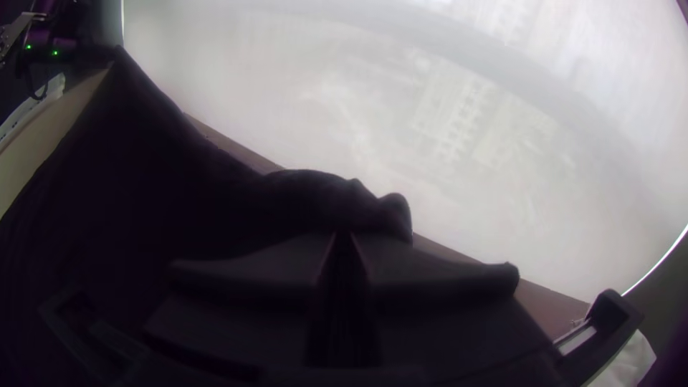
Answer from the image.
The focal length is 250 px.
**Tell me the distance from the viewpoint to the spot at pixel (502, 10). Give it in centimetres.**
Looks like 22.8cm.

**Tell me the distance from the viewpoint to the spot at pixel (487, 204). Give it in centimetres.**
Looks like 28.8cm.

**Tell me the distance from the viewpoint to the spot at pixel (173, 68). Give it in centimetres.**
Looks like 48.1cm.

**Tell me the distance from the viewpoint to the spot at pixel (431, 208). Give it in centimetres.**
Looks like 26.6cm.

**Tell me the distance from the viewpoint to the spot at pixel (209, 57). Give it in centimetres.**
Looks like 41.9cm.

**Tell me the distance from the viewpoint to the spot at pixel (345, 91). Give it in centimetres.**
Looks like 34.3cm.

